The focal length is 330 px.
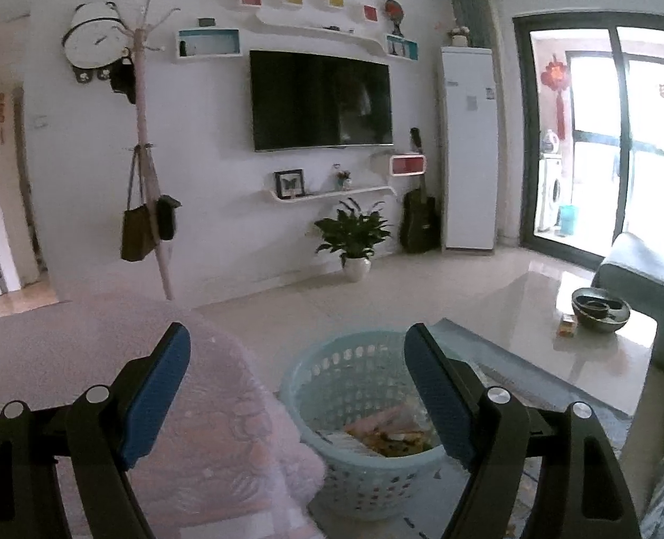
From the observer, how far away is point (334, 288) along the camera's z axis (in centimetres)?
212.4

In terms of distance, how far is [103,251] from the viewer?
1.482 metres

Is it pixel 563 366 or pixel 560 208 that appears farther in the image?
pixel 560 208

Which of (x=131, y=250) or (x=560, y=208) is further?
(x=560, y=208)

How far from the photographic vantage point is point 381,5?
1.899 m

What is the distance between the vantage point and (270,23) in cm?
146.3

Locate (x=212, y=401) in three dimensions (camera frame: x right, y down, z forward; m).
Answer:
(-0.103, 0.120, 0.260)

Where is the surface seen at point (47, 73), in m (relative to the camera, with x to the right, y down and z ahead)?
(-1.506, -1.040, 0.975)

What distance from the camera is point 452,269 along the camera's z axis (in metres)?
2.333

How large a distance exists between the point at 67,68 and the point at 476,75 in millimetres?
2813

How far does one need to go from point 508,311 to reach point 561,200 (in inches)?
111.62

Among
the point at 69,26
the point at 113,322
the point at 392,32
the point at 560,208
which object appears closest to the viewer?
the point at 113,322

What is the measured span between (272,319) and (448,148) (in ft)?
6.110

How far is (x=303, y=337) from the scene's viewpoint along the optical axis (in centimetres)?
160.7

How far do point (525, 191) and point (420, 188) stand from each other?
1.088 m

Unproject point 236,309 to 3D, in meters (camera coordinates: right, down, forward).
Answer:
(-0.566, 0.245, 1.868)

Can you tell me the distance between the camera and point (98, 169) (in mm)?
1340

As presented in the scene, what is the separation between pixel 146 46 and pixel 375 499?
1860mm

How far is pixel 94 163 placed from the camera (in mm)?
1316

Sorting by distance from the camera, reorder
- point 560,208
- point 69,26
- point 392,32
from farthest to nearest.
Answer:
point 560,208 > point 392,32 > point 69,26

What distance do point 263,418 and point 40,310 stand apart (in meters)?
0.466

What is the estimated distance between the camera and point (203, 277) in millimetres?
1855

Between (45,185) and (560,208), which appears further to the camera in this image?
(560,208)
